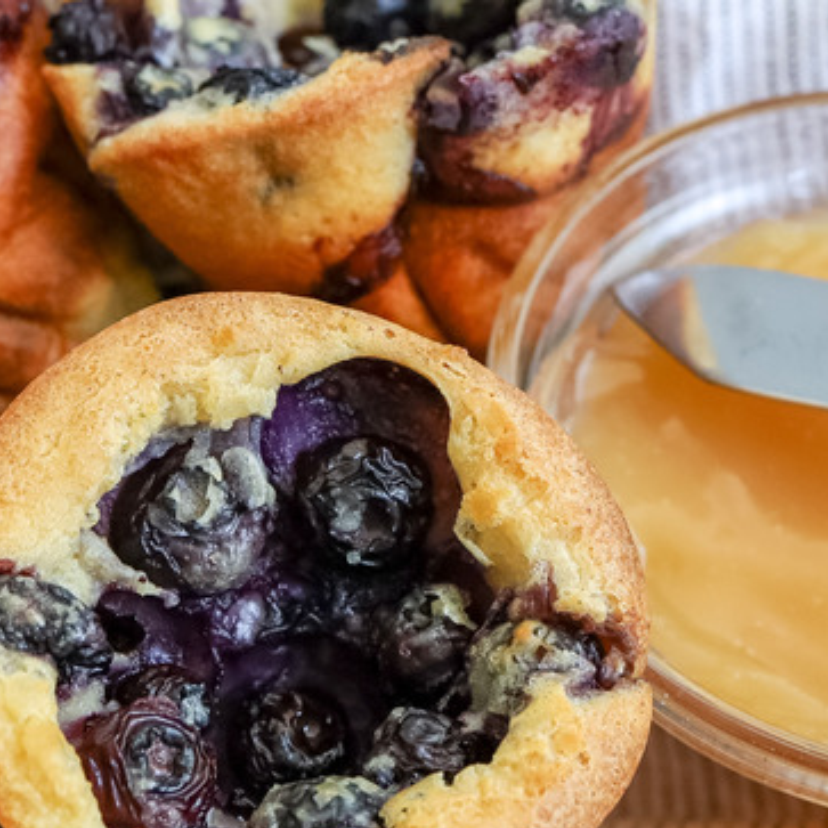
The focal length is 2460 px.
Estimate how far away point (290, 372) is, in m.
0.235
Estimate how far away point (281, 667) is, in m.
0.238
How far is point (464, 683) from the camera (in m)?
0.231
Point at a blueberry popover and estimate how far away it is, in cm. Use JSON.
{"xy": [288, 635], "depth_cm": 23.8}
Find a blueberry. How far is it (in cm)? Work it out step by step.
Position in the image: (195, 518)
Opposite edges: (112, 546), (274, 491)
Span in the image = √((274 - 112)² + (546 - 491)²) = 171 px
Physical span ≈ 1.6 cm
Depth = focal length × physical span / span in the image = 2460 × 1.6 / 171 = 23.0 cm
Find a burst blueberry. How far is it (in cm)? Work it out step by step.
Position in the image: (366, 500)
Opposite edges: (318, 450), (414, 553)
Span in the image = √((414 - 318)² + (553 - 450)²) = 141 px
Physical span ≈ 1.3 cm
Depth = focal length × physical span / span in the image = 2460 × 1.3 / 141 = 22.7 cm
